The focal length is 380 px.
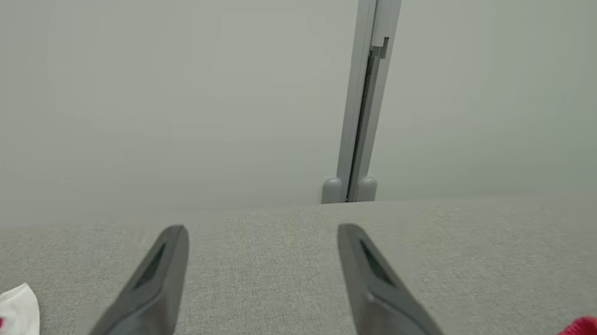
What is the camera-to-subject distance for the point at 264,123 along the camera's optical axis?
69.6 cm

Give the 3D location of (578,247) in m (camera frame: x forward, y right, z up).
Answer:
(0.374, 0.275, -0.079)

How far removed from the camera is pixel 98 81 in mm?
609

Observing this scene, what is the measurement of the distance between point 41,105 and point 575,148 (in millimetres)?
1057

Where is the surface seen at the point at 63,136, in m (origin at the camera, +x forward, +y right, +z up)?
(0.631, -0.407, 0.054)

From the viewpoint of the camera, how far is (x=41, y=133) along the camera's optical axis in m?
0.621

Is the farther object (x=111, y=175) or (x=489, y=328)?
(x=111, y=175)

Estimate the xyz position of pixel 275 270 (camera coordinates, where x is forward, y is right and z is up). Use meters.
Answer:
(0.314, -0.019, -0.088)

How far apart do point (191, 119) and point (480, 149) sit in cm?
58.3

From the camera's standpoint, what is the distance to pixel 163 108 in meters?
0.648

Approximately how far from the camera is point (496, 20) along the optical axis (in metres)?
0.698

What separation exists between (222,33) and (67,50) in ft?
0.797

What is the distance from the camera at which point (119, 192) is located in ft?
2.276

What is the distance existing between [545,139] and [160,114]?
77.7 centimetres

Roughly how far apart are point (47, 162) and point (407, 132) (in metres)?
0.671

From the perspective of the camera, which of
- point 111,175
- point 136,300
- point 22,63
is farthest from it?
point 111,175

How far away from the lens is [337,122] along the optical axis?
28.57 inches

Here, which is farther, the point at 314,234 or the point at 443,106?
the point at 443,106

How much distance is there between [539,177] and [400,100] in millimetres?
404

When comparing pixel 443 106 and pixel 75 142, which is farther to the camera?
pixel 443 106

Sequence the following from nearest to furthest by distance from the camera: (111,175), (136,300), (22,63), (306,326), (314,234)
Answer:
(136,300), (306,326), (314,234), (22,63), (111,175)

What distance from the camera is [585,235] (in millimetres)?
400

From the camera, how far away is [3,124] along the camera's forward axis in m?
0.601
